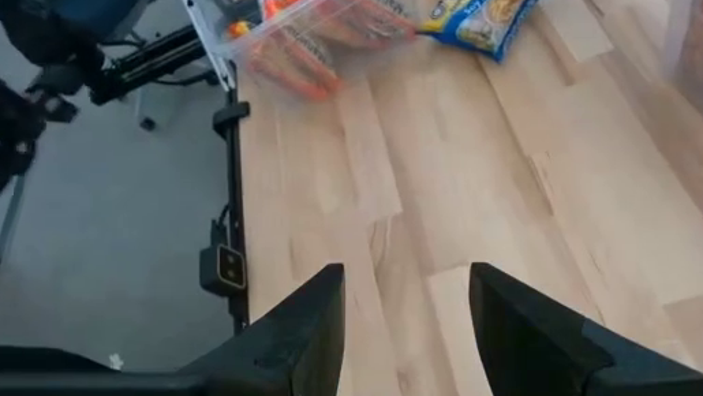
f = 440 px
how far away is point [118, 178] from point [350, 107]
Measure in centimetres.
Around 184.4 cm, point to point.
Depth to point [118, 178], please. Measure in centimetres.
207.6 cm.
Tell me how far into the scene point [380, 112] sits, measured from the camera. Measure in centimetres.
I'd say 55.3 cm.
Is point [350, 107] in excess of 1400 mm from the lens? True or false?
false
